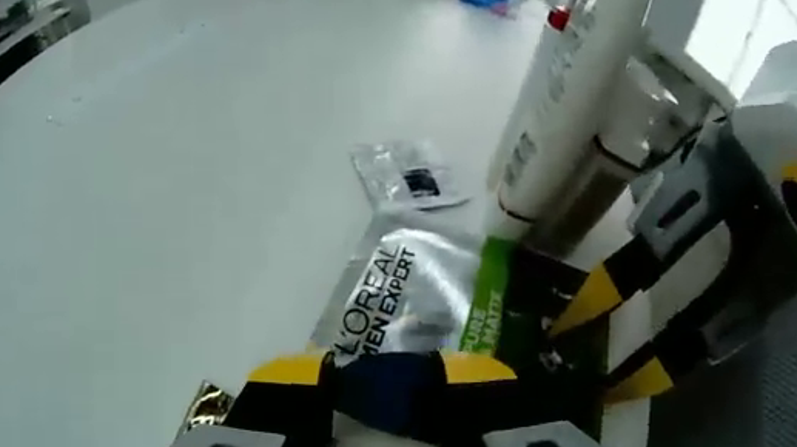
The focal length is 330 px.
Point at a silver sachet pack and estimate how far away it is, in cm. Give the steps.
Pixel: (400, 299)
Opposite edges: (342, 274), (465, 323)
Size in the image = sqrt((465 - 342)**2 + (323 - 274)**2) = 132 px
True size ~ 6.6 cm
Depth = focal length * true size / size in the image = 330 * 6.6 / 132 = 16.5 cm
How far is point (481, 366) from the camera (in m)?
0.089
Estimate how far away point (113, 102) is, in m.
0.247
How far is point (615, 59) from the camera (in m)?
0.084
